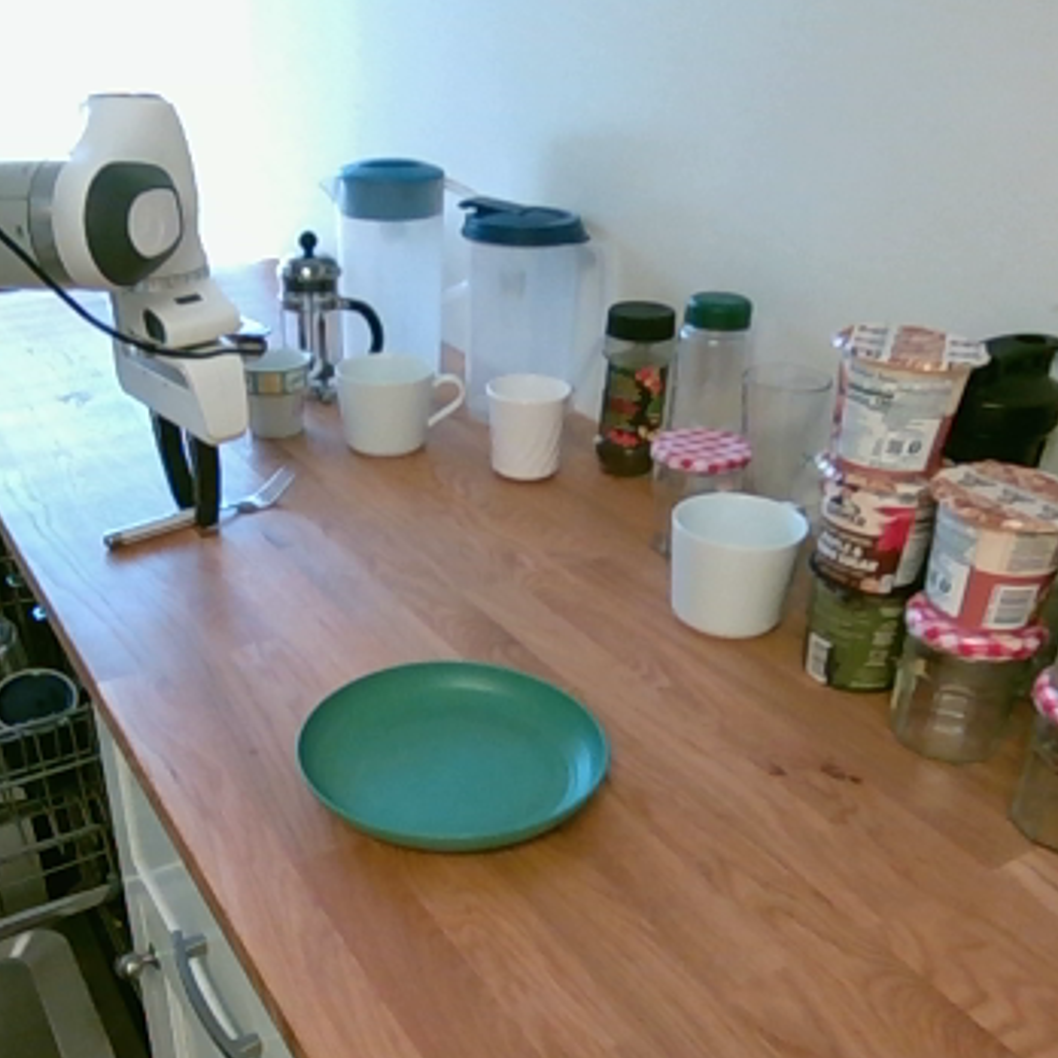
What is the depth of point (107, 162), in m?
0.826
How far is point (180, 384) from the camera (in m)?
0.963
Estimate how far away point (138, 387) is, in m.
1.051
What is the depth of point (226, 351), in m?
0.933
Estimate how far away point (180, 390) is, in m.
0.961
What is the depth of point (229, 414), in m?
0.944
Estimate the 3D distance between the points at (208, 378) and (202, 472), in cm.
10.7
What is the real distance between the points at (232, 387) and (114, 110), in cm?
21.2
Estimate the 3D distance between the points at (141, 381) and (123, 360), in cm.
4.1
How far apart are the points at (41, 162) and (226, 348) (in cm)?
18.4
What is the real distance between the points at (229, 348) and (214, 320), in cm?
2.5
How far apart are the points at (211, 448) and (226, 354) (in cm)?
9.6
